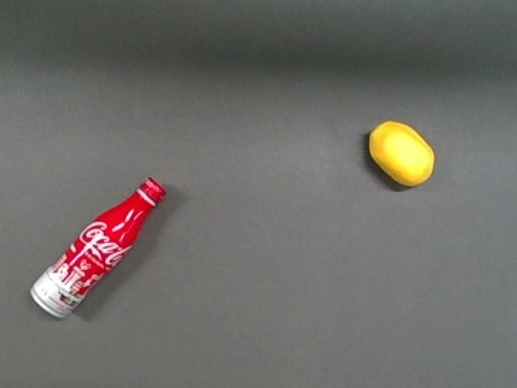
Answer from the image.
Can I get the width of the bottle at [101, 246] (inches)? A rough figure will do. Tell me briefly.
The width across the bottle at [101, 246] works out to 2 in.

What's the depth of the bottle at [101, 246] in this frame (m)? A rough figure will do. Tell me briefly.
The bottle at [101, 246] lies at roughly 0.61 m from the camera.

